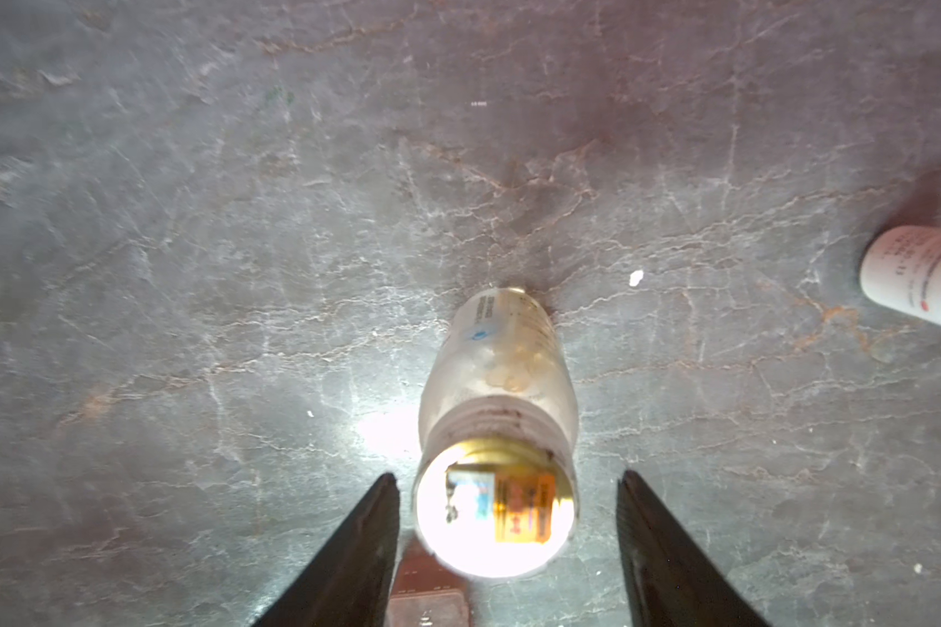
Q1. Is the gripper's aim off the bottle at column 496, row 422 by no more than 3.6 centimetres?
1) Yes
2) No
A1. 1

